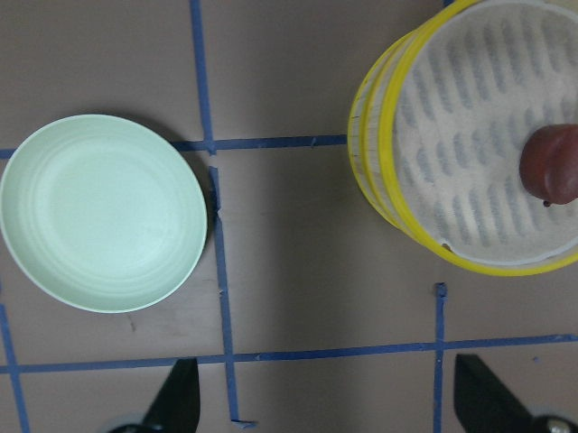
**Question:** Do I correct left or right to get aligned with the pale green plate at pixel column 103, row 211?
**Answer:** Looks like left.

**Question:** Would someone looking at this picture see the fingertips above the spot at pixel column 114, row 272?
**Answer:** No.

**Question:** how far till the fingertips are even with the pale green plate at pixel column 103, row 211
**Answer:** 0.278 meters from the fingertips.

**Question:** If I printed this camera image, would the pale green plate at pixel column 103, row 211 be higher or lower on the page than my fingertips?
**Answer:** The pale green plate at pixel column 103, row 211 is higher in the camera image.

